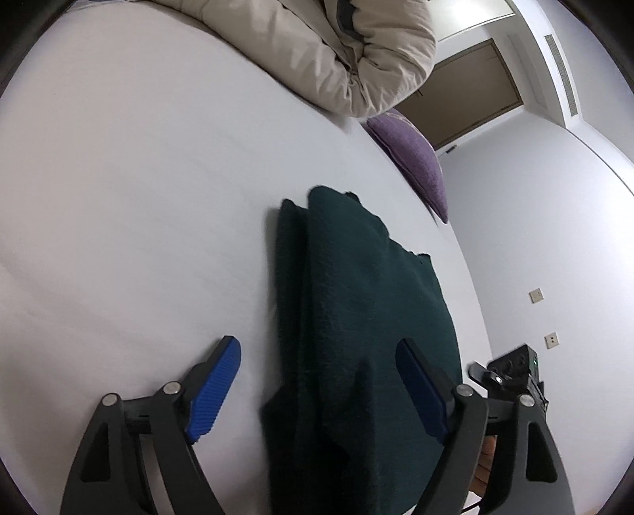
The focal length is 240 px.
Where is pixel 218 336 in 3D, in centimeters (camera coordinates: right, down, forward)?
(-4.8, 3.1, 10.9)

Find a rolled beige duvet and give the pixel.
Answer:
(325, 52)

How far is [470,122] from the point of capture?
2090mm

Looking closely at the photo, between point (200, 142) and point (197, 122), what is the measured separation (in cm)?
2.8

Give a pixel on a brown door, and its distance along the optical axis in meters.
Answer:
(468, 95), 1.841 meters

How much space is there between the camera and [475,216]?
1825mm

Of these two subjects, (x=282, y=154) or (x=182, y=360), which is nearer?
(x=182, y=360)

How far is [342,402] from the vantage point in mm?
105

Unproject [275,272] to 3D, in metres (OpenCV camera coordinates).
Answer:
(-0.027, 0.000, 0.156)

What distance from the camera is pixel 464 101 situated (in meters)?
1.917

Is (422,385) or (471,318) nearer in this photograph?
(422,385)

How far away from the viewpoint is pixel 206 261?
12.1 cm

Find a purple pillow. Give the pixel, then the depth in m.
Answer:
[416,159], 0.654 m

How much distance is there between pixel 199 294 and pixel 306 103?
0.407m

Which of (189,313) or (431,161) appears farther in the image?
(431,161)

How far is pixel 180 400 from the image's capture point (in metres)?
0.064

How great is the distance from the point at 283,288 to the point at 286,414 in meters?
0.075

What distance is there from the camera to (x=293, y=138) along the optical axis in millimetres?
259

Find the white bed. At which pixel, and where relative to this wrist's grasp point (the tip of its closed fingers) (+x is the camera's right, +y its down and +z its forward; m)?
[131, 222], offset (-0.093, -0.060, -0.037)

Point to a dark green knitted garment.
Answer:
(357, 301)

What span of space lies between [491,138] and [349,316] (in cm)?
319.8

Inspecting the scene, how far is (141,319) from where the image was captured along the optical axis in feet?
0.274
